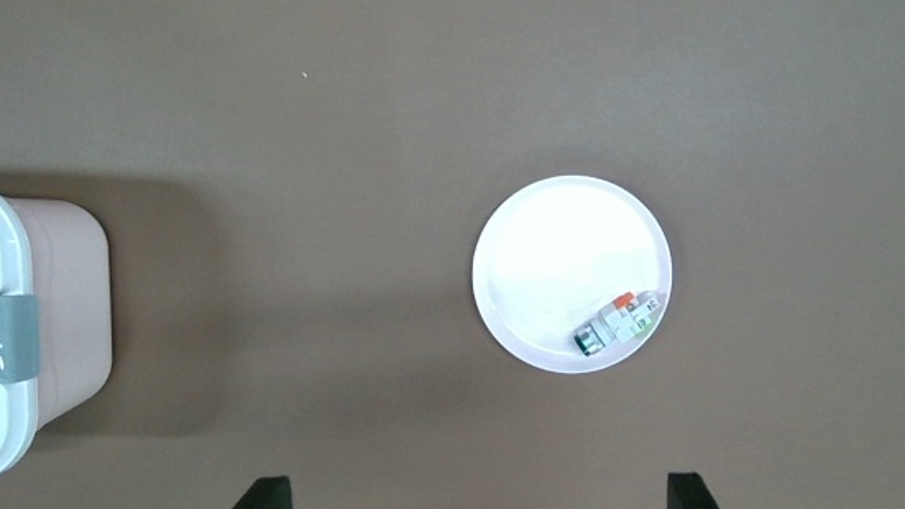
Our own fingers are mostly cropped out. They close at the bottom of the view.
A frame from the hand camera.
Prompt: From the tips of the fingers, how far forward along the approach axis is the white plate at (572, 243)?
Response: Looks like 44.0 cm.

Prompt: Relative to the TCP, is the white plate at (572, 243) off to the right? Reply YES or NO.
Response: YES

